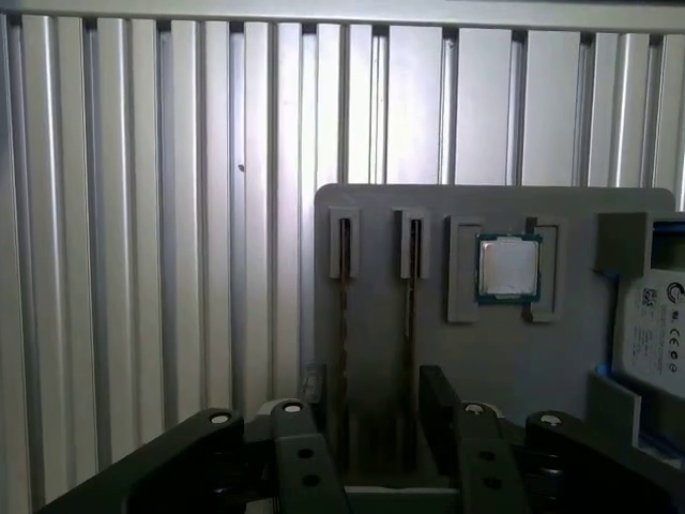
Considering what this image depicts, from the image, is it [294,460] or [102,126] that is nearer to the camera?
[294,460]

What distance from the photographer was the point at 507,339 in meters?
0.242

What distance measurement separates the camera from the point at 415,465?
22.6cm

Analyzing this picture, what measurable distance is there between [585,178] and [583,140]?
0.071 ft

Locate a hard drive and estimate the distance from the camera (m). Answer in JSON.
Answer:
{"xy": [647, 332], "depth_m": 0.214}

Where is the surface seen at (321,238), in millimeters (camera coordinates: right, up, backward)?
(-12, 13, -233)

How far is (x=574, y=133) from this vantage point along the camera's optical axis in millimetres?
241

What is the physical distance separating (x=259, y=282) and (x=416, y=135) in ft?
0.401

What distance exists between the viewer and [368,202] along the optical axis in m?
0.232

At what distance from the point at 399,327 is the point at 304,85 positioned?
0.146 metres

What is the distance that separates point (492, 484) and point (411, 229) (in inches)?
5.85

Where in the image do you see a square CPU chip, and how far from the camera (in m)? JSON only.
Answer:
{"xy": [507, 268], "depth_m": 0.227}

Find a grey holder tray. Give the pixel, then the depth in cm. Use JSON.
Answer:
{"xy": [492, 371], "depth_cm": 24.4}

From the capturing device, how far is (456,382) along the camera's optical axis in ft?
0.799

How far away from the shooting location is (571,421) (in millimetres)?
107

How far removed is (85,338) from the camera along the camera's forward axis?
0.243 meters

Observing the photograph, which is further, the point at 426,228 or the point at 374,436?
the point at 374,436

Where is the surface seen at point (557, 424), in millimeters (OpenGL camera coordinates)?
(54, -41, -106)

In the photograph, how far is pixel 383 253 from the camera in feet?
0.768

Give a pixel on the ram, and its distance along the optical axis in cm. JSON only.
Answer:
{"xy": [345, 321], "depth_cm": 23.5}

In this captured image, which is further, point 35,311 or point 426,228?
point 35,311
